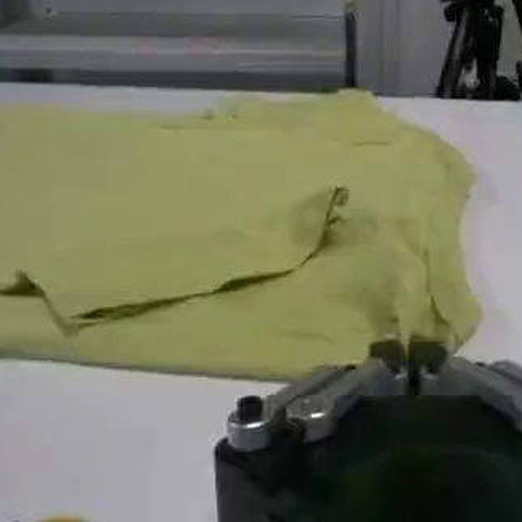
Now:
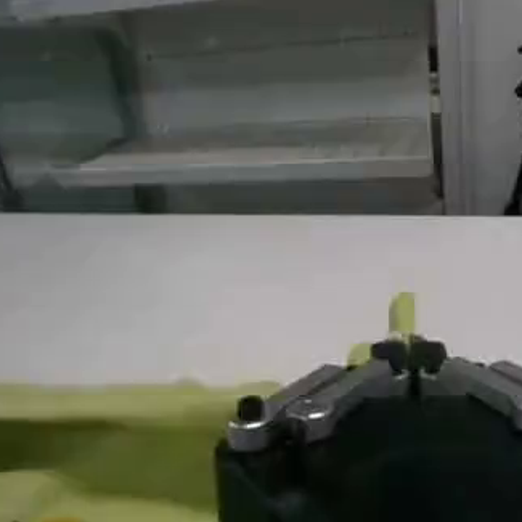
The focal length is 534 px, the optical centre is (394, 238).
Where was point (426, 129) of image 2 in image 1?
[340, 25]
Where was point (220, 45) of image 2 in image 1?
out of view
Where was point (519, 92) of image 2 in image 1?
out of view
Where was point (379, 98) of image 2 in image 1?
out of view
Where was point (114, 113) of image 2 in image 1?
out of view
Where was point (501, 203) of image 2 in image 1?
hidden
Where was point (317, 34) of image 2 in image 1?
out of view
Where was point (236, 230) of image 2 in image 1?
[117, 101]
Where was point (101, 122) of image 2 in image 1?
out of view
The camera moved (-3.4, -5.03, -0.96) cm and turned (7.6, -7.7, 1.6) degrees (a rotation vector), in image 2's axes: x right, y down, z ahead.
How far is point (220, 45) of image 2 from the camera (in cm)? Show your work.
Match in image 1: out of view, so can't triangulate
Depth by eye ≈ 139.8 cm
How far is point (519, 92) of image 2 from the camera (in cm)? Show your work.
Match in image 1: out of view, so can't triangulate
Depth by eye ≈ 121.7 cm
